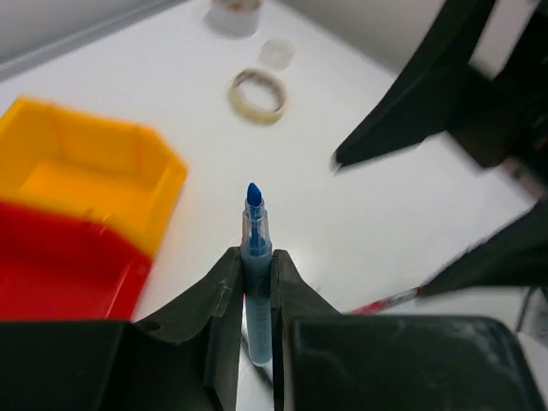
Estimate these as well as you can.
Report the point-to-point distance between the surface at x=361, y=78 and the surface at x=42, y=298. 0.570 metres.
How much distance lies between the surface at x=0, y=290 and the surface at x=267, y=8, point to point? 0.627 metres.
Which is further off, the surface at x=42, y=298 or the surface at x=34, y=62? The surface at x=34, y=62.
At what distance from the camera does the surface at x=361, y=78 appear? 0.647 metres.
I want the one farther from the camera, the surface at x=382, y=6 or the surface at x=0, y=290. The surface at x=382, y=6.
